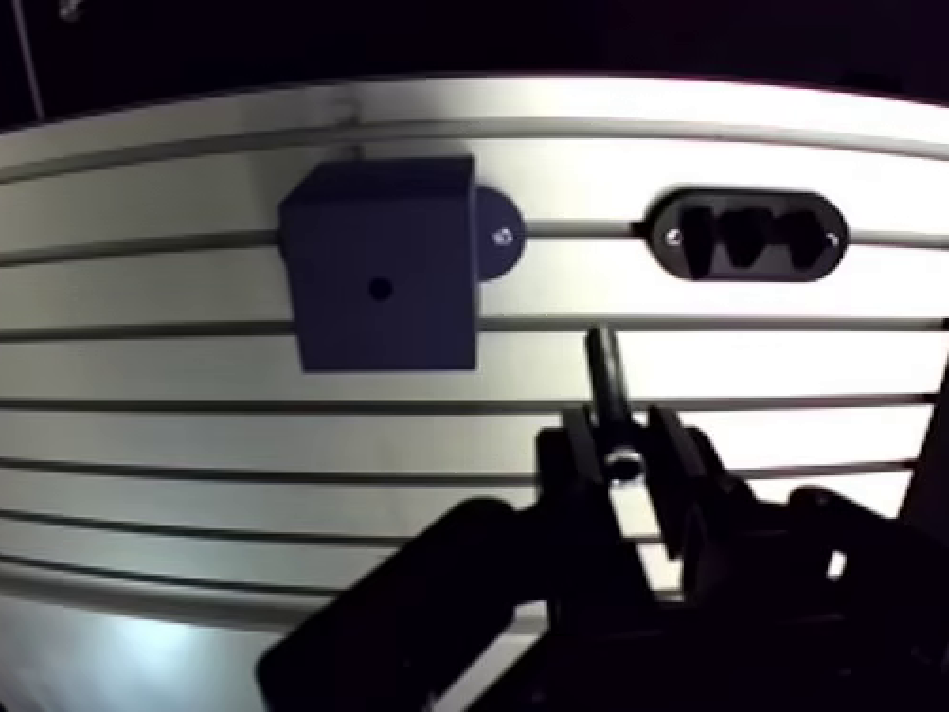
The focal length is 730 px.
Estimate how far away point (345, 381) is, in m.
0.387
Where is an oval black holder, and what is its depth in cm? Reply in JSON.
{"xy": [726, 233], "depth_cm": 30.8}
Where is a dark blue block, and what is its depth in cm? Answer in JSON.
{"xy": [377, 213], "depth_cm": 26.9}
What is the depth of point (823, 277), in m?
0.327
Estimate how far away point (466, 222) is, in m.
0.270
